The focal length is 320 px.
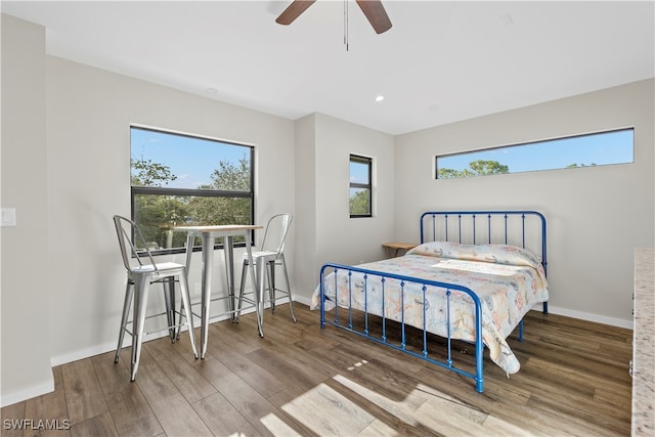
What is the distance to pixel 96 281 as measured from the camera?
267cm

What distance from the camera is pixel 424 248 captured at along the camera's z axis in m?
4.03

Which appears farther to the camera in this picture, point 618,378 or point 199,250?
point 199,250

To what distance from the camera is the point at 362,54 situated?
8.41 ft

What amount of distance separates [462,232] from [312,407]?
318cm

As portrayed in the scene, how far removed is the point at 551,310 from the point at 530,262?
30.9 inches

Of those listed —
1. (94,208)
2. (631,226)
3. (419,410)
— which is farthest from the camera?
(631,226)

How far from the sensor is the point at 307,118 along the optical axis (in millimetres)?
4062

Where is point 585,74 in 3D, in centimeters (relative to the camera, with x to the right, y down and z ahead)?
(237, -132, 293)

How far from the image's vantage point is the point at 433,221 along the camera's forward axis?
4.60 metres

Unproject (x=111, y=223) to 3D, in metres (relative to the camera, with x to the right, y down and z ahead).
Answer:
(-1.86, 0.04, 2.74)

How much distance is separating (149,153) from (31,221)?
1178mm

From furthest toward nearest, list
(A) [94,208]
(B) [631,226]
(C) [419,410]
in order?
(B) [631,226] > (A) [94,208] > (C) [419,410]

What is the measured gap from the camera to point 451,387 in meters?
2.13

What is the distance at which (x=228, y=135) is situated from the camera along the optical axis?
3578mm

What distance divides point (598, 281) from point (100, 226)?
4789 millimetres

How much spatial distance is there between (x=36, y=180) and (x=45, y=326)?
980 mm

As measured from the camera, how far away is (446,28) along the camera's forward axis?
220cm

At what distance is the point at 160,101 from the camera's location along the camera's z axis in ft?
10.0

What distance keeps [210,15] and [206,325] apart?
2269 millimetres

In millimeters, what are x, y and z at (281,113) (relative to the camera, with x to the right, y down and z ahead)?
(-564, -1306, 3961)

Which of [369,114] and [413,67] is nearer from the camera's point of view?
[413,67]
